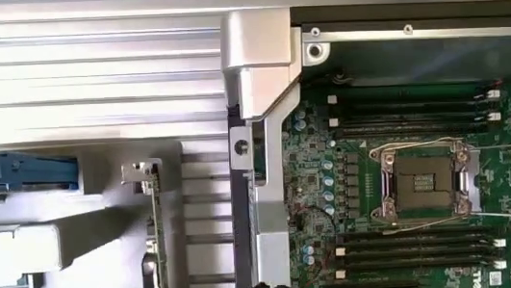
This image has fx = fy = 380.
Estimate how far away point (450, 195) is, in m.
0.35
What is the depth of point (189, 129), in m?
0.37
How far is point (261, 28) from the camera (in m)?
0.20
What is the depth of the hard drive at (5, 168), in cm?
24.0
